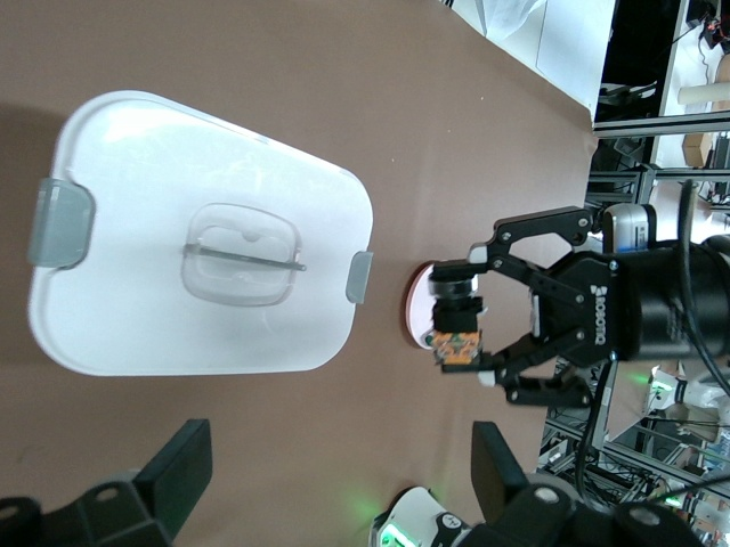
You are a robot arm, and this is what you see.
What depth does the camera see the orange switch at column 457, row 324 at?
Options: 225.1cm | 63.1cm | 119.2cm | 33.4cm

33.4cm

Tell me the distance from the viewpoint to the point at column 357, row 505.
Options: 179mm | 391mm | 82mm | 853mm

853mm

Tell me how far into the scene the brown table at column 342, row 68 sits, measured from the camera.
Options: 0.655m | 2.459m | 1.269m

0.655m

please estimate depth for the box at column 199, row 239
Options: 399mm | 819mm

399mm

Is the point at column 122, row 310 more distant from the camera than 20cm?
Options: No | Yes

Yes

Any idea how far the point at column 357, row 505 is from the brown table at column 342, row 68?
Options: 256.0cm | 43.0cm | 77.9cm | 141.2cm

77.9cm

